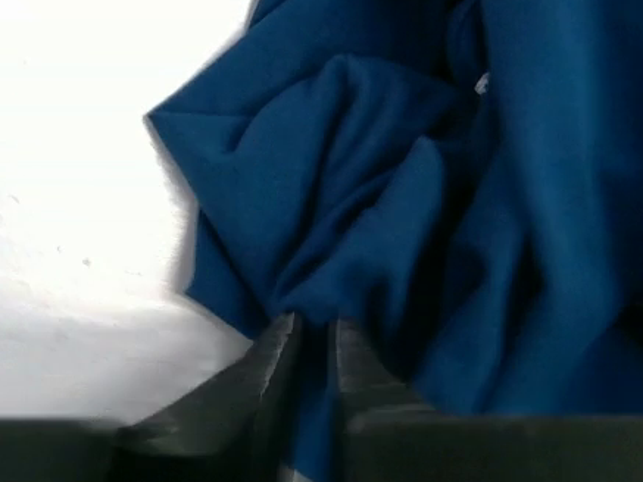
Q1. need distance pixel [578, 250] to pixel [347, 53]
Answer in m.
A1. Approx. 0.083 m

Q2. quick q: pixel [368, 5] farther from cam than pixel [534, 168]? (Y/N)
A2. Y

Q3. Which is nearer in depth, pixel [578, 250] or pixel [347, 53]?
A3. Pixel [578, 250]

